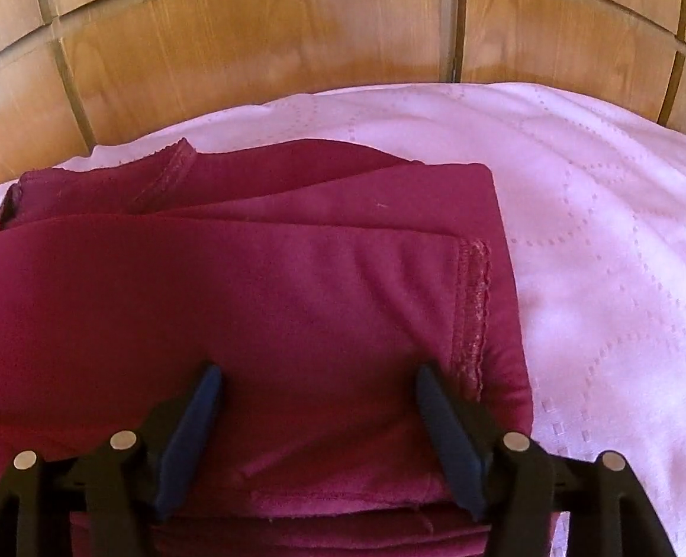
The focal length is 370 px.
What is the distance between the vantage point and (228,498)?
87mm

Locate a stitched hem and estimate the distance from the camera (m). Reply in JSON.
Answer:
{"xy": [473, 311], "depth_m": 0.125}

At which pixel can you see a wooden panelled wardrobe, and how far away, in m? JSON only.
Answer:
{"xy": [258, 33], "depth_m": 0.294}

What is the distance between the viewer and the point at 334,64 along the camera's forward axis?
33.2cm

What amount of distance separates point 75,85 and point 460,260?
41.5 cm

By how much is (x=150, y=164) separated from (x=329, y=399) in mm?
171

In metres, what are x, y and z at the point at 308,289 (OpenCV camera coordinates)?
(-0.012, 0.004, 0.127)

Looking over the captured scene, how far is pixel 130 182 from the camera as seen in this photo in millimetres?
184

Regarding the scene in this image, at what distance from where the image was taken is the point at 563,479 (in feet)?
0.218

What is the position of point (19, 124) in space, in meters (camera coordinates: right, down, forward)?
(-0.386, -0.194, 0.285)

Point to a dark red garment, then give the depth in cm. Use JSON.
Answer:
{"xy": [258, 311], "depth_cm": 12.3}

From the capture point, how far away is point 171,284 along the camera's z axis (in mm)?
125

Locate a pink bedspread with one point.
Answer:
(643, 270)

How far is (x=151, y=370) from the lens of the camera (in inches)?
4.36

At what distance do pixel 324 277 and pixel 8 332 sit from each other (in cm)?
14.1

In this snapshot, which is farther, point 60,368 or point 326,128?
point 326,128

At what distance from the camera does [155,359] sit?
11.3 centimetres

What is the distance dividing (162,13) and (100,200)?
22.3cm

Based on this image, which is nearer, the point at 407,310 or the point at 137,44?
the point at 407,310

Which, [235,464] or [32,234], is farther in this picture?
[32,234]

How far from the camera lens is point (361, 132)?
0.820 feet
